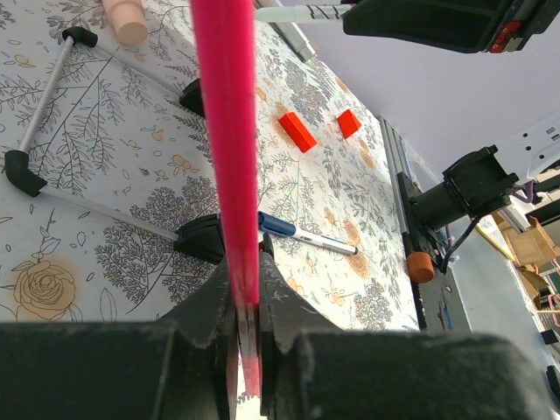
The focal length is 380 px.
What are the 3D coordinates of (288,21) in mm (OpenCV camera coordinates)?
(5, -115, 231)

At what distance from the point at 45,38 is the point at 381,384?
304 millimetres

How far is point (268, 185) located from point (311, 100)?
0.270 m

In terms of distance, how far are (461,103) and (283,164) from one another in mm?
610

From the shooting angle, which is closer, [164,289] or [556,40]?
[164,289]

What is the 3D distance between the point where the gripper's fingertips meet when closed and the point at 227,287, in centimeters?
4.6

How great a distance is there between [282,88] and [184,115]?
9.26 inches

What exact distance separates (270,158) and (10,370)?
0.368 metres

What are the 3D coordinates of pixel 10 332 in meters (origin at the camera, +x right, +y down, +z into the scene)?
(-0.024, 0.011, 0.032)

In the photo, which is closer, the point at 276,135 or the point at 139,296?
the point at 139,296

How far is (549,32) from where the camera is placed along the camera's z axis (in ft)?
2.425

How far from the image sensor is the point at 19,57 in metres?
0.222

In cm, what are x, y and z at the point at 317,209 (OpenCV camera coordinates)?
(3.9, 0.0, 40.6)

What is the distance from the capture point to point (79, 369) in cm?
3.0

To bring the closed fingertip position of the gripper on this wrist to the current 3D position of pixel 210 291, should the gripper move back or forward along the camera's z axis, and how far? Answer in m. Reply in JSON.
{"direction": "back", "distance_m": 0.049}

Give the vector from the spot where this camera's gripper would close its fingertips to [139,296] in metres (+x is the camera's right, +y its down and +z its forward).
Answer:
(-0.064, 0.027, 0.051)

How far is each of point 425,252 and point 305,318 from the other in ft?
1.670

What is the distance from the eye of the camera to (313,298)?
1.041 ft

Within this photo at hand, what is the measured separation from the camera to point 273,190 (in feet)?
1.187

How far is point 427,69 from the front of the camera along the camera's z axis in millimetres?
794

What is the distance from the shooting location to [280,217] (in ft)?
1.135

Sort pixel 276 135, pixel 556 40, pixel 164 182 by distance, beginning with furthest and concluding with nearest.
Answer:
1. pixel 556 40
2. pixel 276 135
3. pixel 164 182

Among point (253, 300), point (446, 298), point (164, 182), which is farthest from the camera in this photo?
point (446, 298)

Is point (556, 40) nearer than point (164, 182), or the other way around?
point (164, 182)

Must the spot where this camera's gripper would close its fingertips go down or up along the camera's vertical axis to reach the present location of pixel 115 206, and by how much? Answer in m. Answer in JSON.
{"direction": "up", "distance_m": 0.023}

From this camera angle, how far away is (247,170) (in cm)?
6.1

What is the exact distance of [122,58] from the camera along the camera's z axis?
29.2cm
